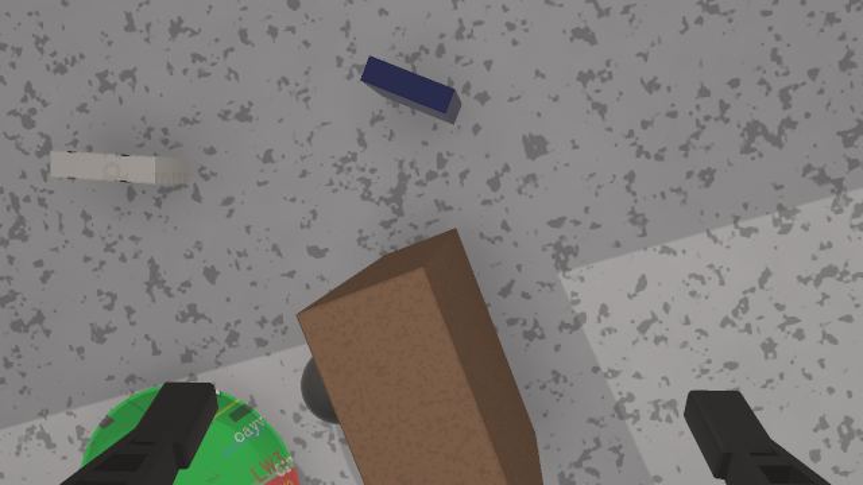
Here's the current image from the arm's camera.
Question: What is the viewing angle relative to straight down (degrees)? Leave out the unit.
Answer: 8

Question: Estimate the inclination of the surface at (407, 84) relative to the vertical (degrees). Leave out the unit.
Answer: 90

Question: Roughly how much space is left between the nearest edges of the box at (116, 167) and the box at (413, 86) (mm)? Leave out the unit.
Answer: 116

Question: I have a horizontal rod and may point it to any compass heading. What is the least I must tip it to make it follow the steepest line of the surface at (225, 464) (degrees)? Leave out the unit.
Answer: 0

